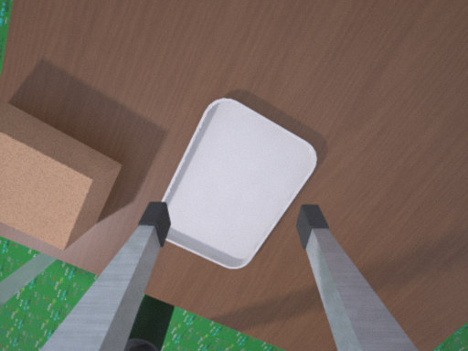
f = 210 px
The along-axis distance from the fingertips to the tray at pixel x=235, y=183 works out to 20.7 cm.
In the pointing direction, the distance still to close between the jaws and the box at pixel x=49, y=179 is 14.7 cm.
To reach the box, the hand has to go left.
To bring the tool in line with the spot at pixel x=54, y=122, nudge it left.
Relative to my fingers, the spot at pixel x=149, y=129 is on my left.
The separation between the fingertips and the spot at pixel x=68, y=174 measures 27.3 cm.
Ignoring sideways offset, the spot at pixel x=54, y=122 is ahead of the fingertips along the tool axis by 23.7 cm.
